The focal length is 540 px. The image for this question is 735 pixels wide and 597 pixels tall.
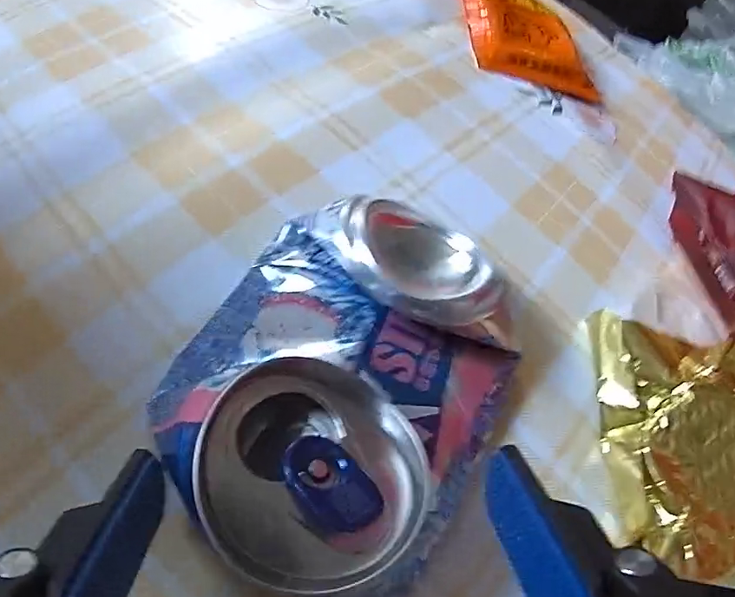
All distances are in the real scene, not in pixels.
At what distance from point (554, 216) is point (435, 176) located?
55 mm

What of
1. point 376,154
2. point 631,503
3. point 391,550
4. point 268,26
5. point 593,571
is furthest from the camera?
point 268,26

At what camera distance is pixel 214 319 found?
0.15 meters

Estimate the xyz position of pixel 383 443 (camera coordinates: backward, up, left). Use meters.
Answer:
(-0.120, -0.033, -0.004)

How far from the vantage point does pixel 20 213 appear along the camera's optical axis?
151 mm

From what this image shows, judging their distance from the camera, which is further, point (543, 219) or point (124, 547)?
point (543, 219)

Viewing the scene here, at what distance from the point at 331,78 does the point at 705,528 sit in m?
0.23

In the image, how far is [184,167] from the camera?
0.18m

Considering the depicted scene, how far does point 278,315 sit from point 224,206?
5.4cm

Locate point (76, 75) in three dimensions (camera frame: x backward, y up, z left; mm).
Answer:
(-189, 96, 121)

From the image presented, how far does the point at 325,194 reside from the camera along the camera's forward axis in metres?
0.19

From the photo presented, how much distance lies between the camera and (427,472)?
121mm

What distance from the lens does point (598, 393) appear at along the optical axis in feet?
0.57

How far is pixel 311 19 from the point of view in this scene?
0.25 metres

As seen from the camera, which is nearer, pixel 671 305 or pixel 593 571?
pixel 593 571

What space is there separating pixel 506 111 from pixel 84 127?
0.631 feet

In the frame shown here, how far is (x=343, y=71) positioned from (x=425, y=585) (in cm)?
20.8

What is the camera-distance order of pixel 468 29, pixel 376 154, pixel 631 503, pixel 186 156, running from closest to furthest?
pixel 631 503 < pixel 186 156 < pixel 376 154 < pixel 468 29

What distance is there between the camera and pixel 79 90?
0.18 meters

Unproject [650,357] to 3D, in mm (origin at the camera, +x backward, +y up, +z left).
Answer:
(-175, -20, -103)

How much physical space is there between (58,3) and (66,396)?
21.4 cm

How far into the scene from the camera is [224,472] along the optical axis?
11.2cm

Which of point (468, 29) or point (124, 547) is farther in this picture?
point (468, 29)
